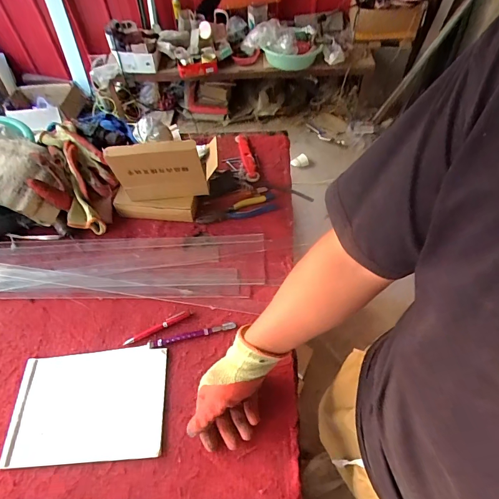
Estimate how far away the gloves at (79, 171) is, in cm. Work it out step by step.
Edge pixels: (37, 140), (113, 217)
True span ~ 26.1 cm
Span in the image = sqrt((113 - 37)**2 + (217 - 140)**2) = 108 px
Focal length ~ 350 px
Depth = focal length * true span / span in the image = 350 * 26.1 / 108 = 84.6 cm
